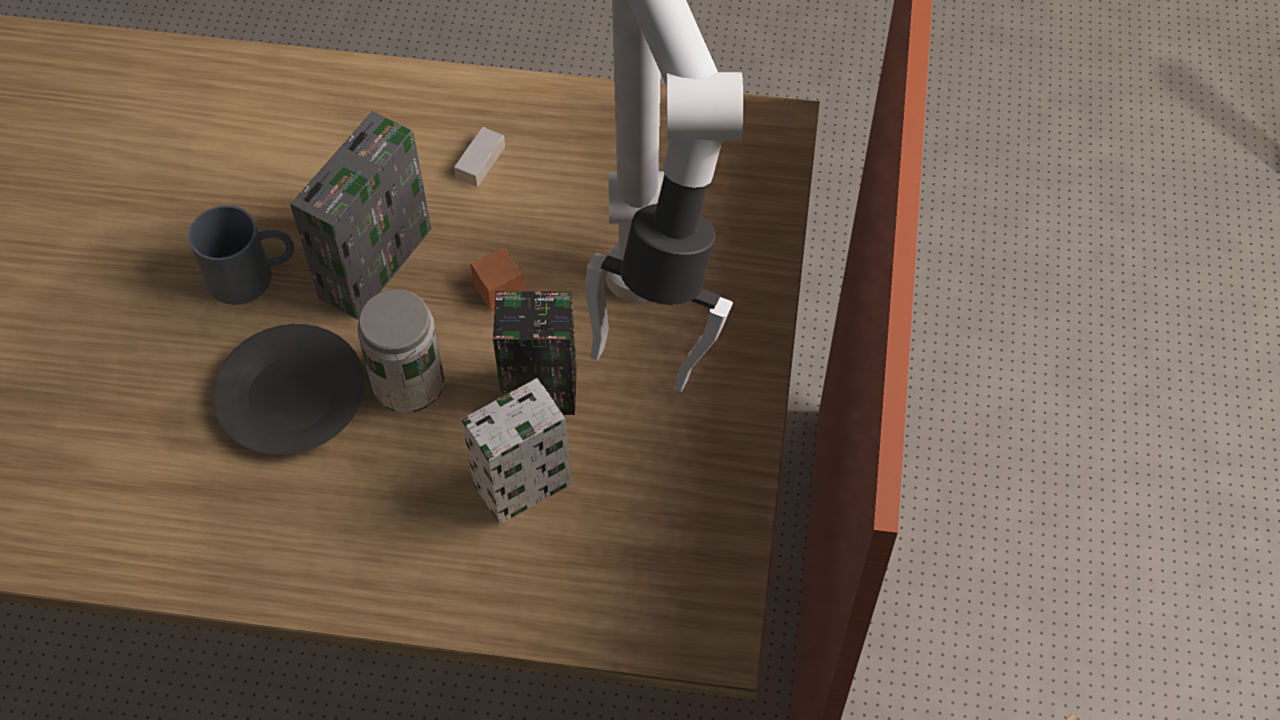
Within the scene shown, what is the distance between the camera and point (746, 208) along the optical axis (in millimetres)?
2118

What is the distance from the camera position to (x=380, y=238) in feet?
6.519

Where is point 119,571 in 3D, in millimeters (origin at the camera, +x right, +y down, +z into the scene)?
(-577, 234, 1864)

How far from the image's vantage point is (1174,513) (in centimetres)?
282.2

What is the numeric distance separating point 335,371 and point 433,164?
32.7 centimetres

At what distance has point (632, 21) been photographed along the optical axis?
1542mm

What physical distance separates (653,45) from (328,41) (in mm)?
2029

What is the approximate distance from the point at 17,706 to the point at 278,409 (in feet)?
3.316

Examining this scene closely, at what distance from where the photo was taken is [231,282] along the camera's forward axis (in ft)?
6.573

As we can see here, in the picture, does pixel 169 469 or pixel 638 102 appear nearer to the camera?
pixel 638 102

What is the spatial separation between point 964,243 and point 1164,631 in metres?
0.801

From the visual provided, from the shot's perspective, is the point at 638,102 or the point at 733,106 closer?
the point at 733,106

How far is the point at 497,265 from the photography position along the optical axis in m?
2.019

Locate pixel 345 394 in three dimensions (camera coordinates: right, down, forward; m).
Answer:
(-0.344, 0.040, 1.968)

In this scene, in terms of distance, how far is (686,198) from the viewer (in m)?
1.513

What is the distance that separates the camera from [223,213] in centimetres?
201.1

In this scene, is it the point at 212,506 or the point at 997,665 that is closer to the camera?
the point at 212,506
